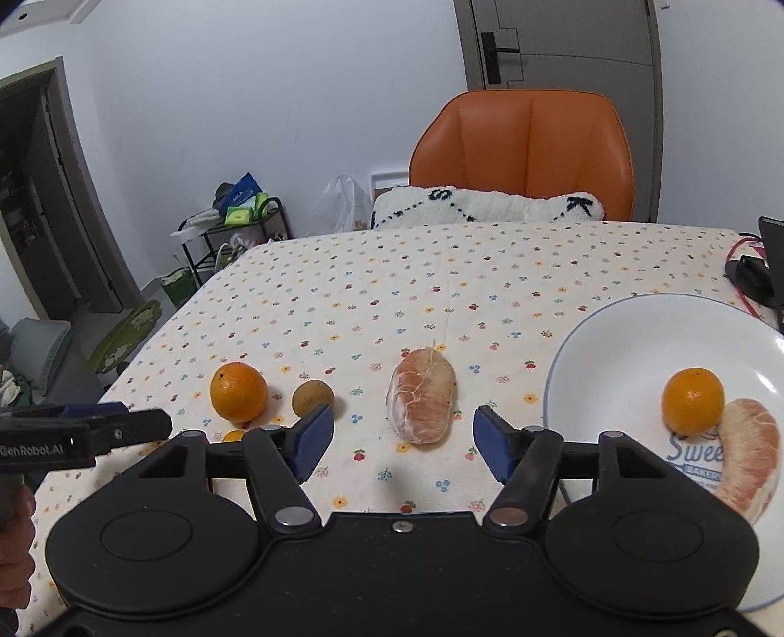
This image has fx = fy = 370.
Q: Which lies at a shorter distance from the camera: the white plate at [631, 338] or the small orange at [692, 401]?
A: The small orange.
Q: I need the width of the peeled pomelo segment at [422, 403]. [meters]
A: 0.041m.
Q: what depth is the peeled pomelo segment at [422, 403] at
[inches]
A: 8.0in.
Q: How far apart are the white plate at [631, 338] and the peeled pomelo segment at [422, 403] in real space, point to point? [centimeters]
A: 13.8cm.
